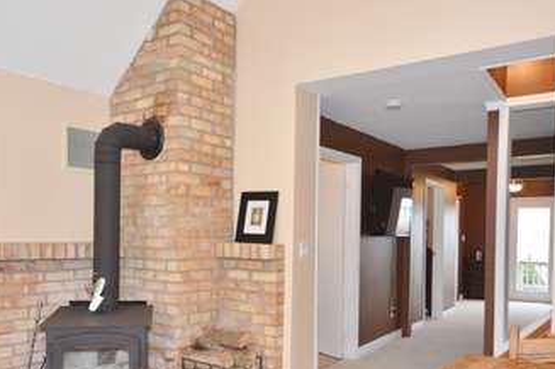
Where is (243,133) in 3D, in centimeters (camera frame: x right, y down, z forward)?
(-25, -35, 355)

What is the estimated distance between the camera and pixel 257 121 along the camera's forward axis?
3.51m

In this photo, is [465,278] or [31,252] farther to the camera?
[465,278]

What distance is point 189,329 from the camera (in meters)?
3.11

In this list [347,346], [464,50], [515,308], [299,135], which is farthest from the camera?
[515,308]

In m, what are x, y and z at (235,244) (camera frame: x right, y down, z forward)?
(-0.30, 0.43, 3.31)

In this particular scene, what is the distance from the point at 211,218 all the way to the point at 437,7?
1.90m

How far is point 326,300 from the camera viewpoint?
16.7 feet

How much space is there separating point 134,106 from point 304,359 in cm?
216

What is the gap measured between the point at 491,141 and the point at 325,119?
4.67 feet

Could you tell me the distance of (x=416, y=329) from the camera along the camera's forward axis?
649 centimetres

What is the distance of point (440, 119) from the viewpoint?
4699 mm

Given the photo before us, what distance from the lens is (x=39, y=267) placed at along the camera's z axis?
301 cm

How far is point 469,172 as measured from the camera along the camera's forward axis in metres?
9.06

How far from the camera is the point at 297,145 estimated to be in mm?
3347

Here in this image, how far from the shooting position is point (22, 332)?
287 centimetres

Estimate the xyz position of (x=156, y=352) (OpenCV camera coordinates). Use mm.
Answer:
(-825, 1154, 3123)

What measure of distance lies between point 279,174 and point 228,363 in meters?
1.31

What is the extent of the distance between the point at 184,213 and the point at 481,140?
12.8ft

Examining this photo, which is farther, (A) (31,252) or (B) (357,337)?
(B) (357,337)

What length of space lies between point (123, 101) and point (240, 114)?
84 centimetres

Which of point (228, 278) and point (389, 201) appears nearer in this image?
point (228, 278)

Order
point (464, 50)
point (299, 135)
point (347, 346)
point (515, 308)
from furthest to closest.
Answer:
point (515, 308) > point (347, 346) > point (299, 135) > point (464, 50)
